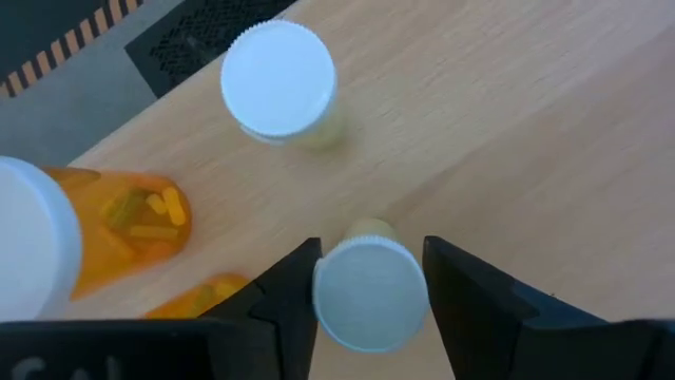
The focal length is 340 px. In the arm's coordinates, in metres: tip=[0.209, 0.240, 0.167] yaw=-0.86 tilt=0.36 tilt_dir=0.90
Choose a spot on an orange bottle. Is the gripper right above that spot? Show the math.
Orange bottle: pixel (126, 221)
Spot straight below the gripper: (372, 253)
Gap right in the image ≈ -0.078 m
Gap up in the image ≈ 0.010 m
Image right, in the arm's axes = (cos(yaw), sin(yaw)) = (cos(-0.86), sin(-0.86)) = (0.652, -0.758)
Image up, in the arm's axes = (-sin(yaw), cos(yaw)) = (0.758, 0.652)
Move = gap right · image right + gap up · image up = -0.078 · (0.652, -0.758) + 0.010 · (0.758, 0.652) = (-0.043, 0.066) m
Target = tip + move = (0.209, 0.240) + (-0.043, 0.066) = (0.166, 0.306) m
Distance to move = √((-0.043)² + 0.066²) = 0.079 m
Lined up (within 0.02 m)? 0.079 ≥ 0.02, so no
